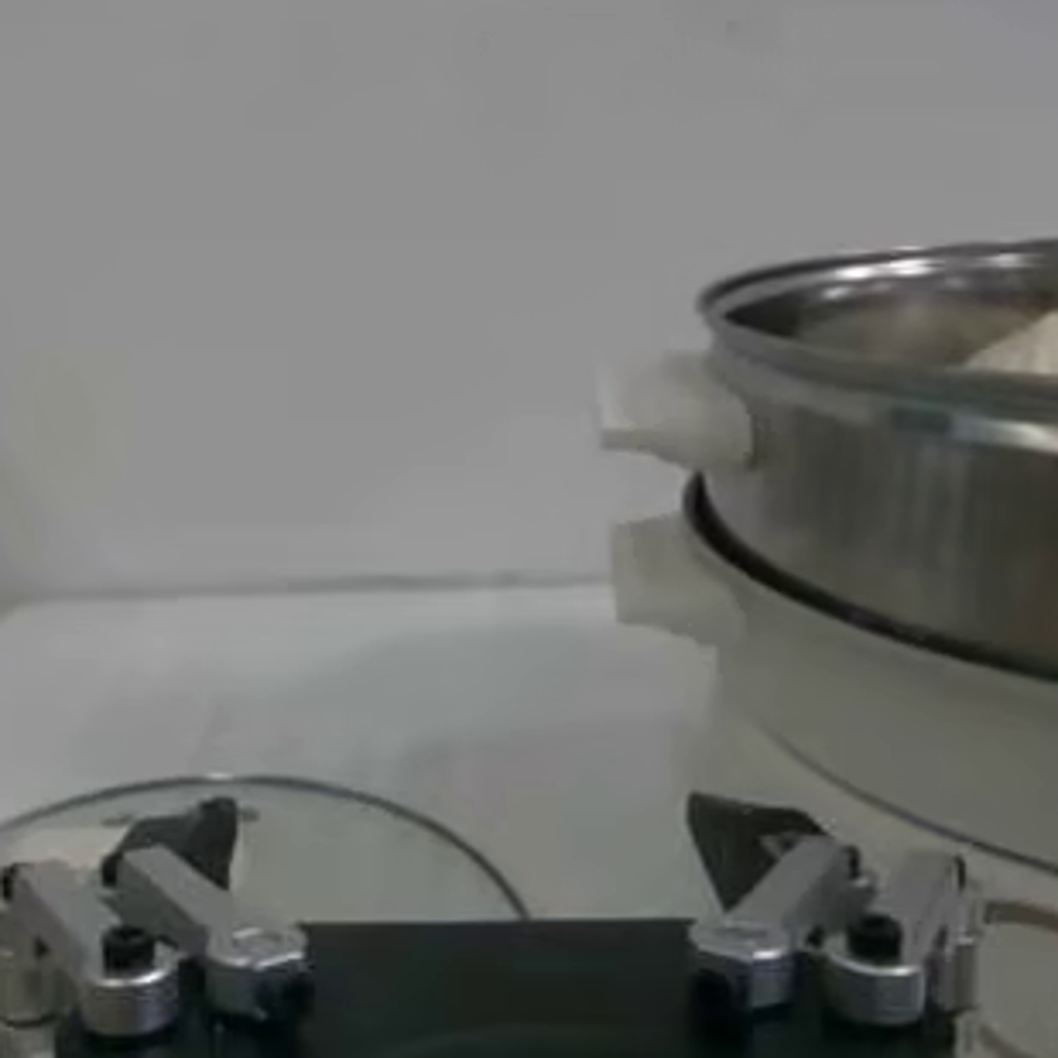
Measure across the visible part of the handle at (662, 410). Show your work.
Real span ~ 4.8 cm
Endpoints: (597, 410), (748, 410)
Span in the image = 748 - 597 = 151 px
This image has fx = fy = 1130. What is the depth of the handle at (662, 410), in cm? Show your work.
Distance = focal length * real span / span in the image = 1130 * 4.8 / 151 = 35.9 cm
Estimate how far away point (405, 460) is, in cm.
70.9
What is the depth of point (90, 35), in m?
0.64
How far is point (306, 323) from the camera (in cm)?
68.3
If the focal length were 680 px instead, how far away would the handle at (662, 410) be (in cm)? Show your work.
Distance = focal length * real span / span in the image = 680 * 4.8 / 151 = 21.6 cm
